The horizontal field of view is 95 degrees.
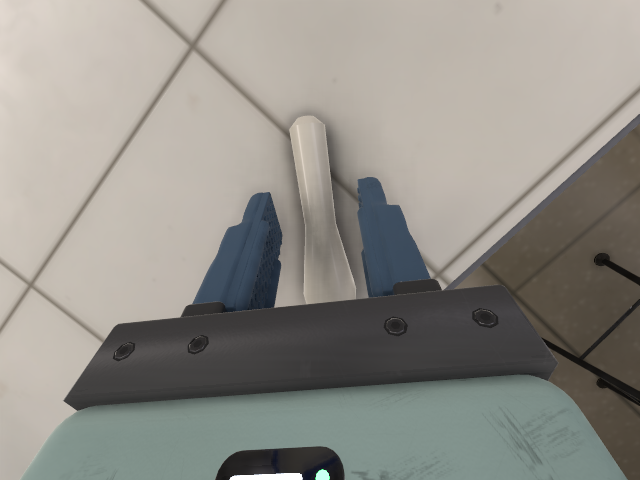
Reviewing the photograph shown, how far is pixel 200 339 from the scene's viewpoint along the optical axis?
65 millimetres

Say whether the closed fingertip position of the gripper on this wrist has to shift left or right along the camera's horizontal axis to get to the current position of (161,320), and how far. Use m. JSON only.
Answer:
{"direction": "left", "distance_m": 0.038}

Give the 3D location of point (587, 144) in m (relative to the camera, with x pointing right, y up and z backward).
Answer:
(0.151, 0.054, -0.164)

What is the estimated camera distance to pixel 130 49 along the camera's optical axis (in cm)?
16.9

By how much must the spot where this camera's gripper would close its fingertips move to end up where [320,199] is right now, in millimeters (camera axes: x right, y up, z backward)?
(2, 6, -6)

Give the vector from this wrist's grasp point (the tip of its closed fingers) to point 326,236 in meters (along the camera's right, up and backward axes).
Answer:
(0.005, -0.014, -0.009)

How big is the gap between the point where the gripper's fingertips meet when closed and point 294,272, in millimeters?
57

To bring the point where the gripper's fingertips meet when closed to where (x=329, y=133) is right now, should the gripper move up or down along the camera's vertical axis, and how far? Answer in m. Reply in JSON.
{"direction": "up", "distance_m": 0.047}

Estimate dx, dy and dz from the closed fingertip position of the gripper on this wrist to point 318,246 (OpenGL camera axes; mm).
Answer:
(0, -20, -9)

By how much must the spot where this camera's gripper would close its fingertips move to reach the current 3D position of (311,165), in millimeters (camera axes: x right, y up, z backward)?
(-3, 24, -3)

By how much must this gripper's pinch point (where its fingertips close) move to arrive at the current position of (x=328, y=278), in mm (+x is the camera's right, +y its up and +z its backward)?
(6, -38, -8)

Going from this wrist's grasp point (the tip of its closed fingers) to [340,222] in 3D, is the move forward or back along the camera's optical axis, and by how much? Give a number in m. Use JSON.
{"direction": "forward", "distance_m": 0.030}

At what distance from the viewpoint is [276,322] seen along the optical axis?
66 mm

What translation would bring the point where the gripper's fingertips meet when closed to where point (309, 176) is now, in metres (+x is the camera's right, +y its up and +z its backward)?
(-0.004, 0.018, -0.004)

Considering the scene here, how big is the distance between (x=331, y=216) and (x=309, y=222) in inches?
0.50

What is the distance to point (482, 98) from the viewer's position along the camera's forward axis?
16.2 centimetres

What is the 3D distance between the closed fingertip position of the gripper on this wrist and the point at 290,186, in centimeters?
3.6

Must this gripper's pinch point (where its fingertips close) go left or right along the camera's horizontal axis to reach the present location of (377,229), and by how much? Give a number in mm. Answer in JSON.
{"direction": "right", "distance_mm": 22}

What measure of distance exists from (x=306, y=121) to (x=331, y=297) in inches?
3.75
